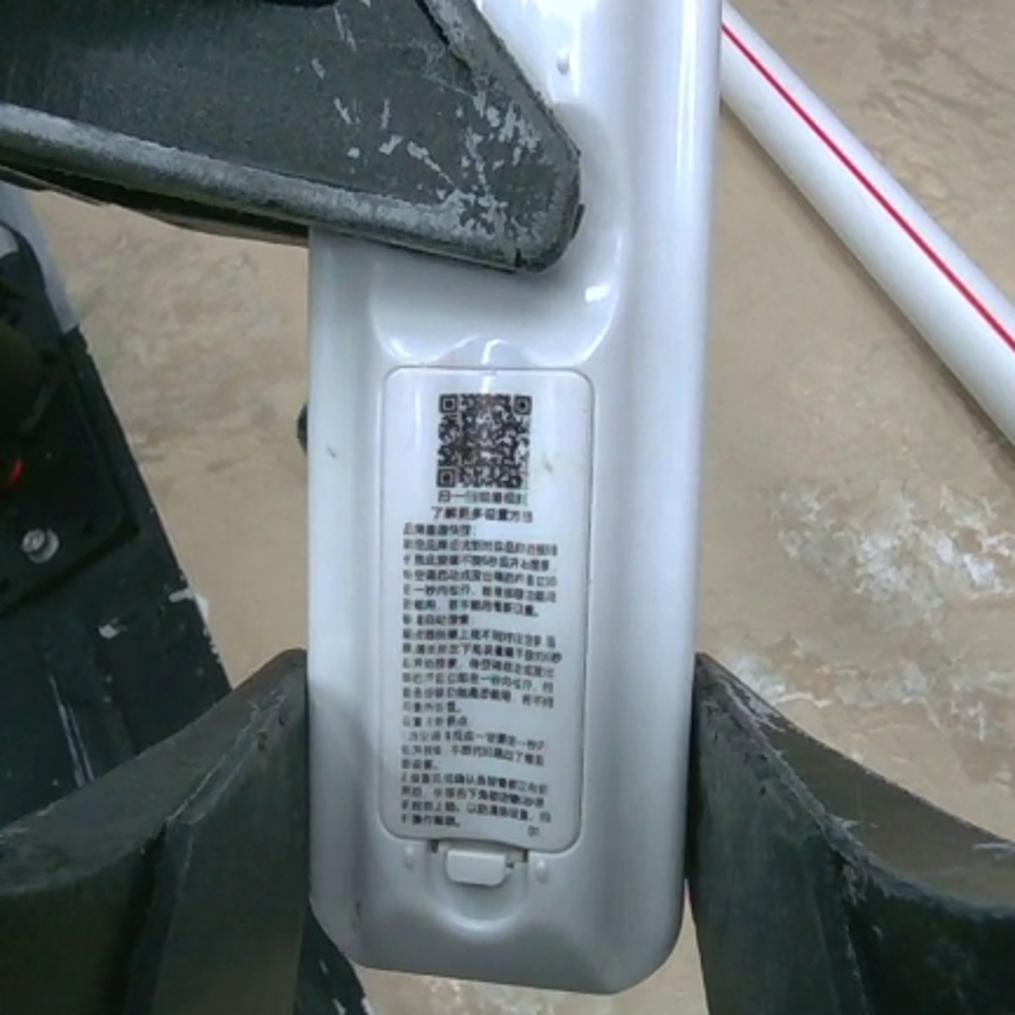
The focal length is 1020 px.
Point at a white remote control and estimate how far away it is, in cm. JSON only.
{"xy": [507, 385], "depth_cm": 11.5}
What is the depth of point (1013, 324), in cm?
29.0
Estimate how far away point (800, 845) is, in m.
0.085
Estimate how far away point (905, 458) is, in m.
0.307
